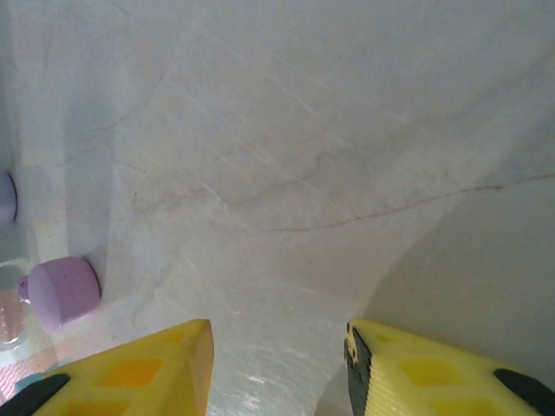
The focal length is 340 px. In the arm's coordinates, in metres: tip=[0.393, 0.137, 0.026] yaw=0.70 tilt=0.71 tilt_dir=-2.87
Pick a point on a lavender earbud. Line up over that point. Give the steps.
Lavender earbud: at (61, 290)
Spot straight below the gripper: (305, 318)
Error right in the picture: about -0.148 m
Error up in the picture: about -0.025 m (as if seen from straight overhead; perspective puts the point's pixel above the landing spot)
Picture right, in the arm's axes = (cos(yaw), sin(yaw)) = (cos(0.70), sin(0.70)) = (0.765, 0.644)
Picture up, in the arm's axes = (-sin(yaw), cos(yaw)) = (-0.644, 0.765)
Move = error right * picture right + error up * picture up = -0.148 * (0.765, 0.644) + (-0.025) * (-0.644, 0.765) = (-0.097, -0.114) m
Target = tip + move = (0.393, 0.137) + (-0.097, -0.114) = (0.296, 0.023) m
Length of the move = sqrt((-0.097)^2 + (-0.114)^2) = 0.150 m
Lined up to begin with (within 0.02 m)? 0.150 >= 0.02, so no
